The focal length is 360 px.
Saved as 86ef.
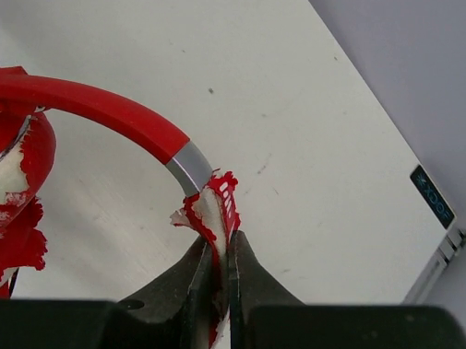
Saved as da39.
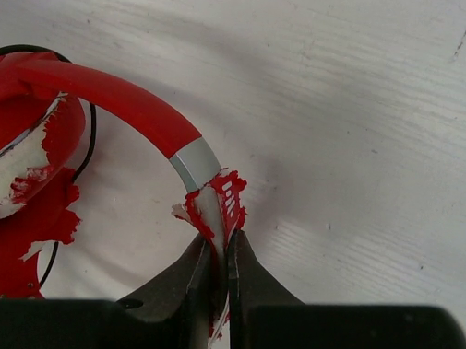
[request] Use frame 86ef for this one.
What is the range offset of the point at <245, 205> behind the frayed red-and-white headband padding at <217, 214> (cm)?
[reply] 30.9 cm
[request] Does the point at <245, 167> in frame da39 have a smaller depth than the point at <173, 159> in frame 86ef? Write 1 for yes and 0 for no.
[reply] 0
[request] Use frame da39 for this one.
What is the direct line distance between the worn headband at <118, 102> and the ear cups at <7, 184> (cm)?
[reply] 6.0 cm
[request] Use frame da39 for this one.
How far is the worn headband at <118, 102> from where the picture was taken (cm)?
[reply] 12.5 cm
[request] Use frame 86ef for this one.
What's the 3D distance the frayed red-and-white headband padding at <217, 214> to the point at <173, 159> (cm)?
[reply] 2.3 cm
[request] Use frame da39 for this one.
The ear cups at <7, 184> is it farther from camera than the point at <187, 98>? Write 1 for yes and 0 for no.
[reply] 0
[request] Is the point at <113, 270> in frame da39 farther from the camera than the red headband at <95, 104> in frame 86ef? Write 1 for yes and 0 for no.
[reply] 1
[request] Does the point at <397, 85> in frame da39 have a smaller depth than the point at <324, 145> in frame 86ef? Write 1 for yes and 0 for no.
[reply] 1
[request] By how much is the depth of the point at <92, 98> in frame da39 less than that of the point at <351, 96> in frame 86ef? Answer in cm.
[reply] 39.9 cm
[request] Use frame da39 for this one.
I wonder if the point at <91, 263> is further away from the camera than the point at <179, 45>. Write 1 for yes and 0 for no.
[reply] 1
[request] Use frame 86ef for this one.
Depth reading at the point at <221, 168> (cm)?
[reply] 42.6 cm
